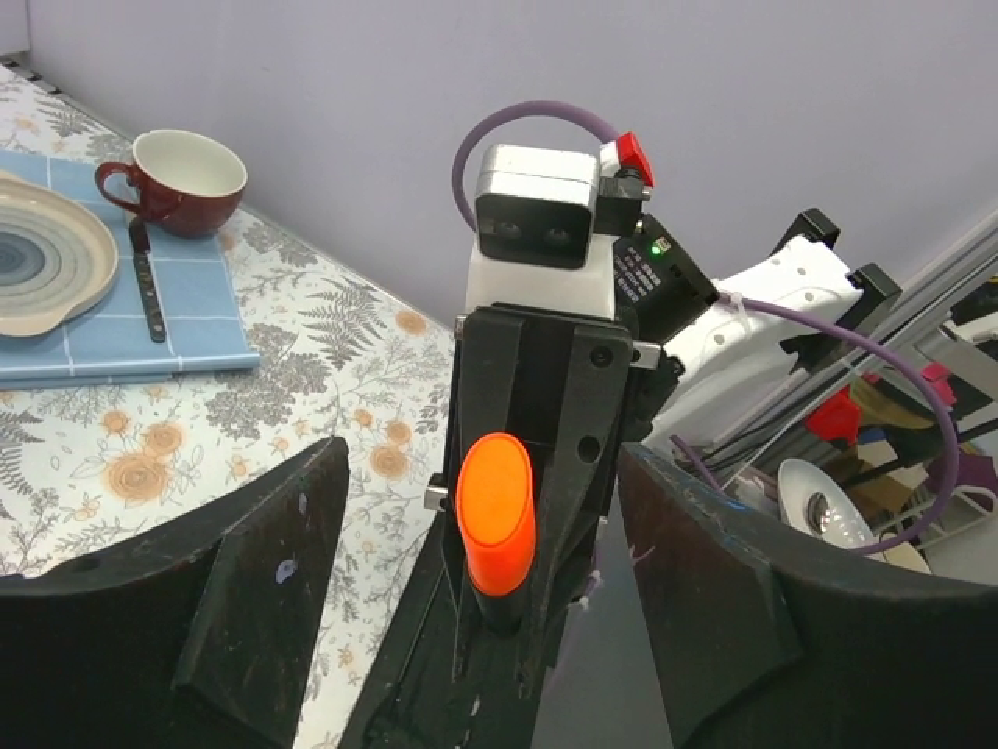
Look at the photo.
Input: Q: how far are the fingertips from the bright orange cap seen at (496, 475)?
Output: 23 mm.
